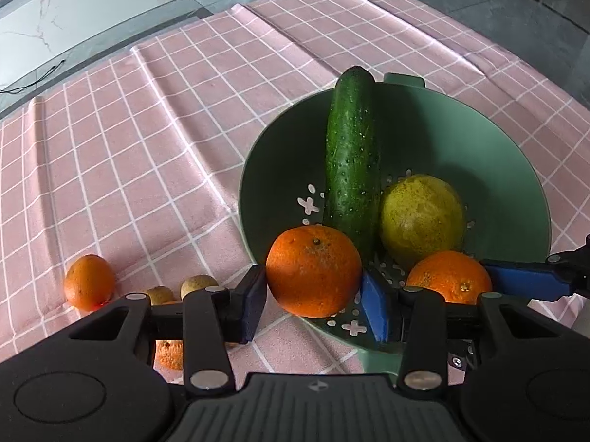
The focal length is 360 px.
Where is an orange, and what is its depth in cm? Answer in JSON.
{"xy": [314, 263], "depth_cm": 13.7}
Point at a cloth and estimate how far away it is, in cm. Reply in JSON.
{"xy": [121, 165], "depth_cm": 32.2}
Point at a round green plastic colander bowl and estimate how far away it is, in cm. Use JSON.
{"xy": [427, 132], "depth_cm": 28.1}
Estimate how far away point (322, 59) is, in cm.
42.1
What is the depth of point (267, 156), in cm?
23.7
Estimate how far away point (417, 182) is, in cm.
23.6
